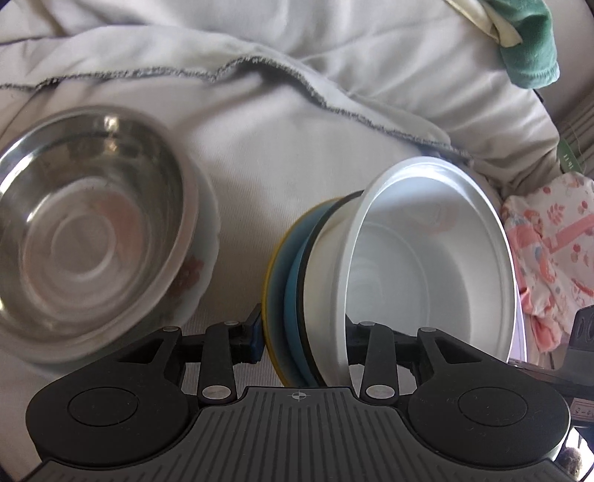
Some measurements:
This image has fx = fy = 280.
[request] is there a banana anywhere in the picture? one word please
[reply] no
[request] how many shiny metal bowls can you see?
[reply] just one
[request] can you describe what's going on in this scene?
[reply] a black gripper is holding some nested bowls tipped on their side, with a white one at the front. a shiny metal bowl sits to the left, on top of a pale dish. they're all on a light fabric surface, with a pink patterned cloth off to the right.
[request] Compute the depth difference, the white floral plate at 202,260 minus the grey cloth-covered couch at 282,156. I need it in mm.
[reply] -121
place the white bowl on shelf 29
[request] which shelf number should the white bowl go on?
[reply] shelf 29
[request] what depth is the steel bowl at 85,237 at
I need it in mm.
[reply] 154
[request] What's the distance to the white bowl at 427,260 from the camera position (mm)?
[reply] 171
